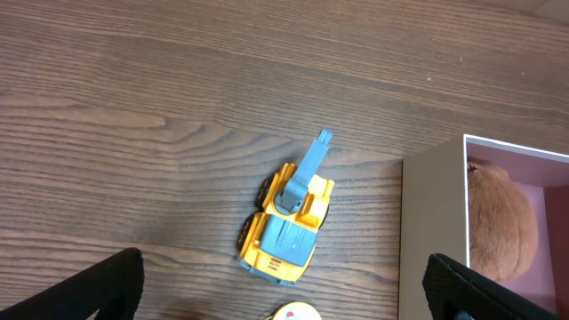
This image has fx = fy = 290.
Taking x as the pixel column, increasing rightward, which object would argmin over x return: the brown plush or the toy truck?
the toy truck
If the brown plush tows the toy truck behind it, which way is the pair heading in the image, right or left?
right
